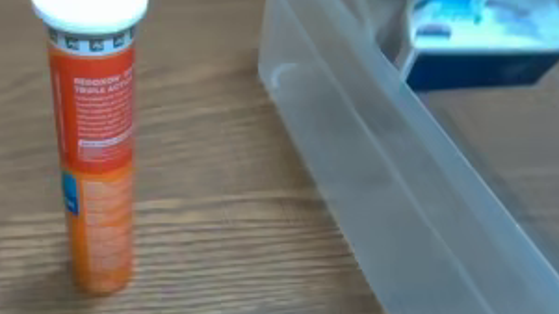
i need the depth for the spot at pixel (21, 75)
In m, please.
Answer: 0.358 m
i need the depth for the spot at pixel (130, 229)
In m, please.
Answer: 0.237 m
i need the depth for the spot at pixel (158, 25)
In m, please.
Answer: 0.426 m
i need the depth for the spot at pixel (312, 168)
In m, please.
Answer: 0.332 m
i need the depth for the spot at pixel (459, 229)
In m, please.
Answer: 0.211 m
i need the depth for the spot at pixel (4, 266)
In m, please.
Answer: 0.255 m
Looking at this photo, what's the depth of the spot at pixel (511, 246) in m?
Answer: 0.186 m
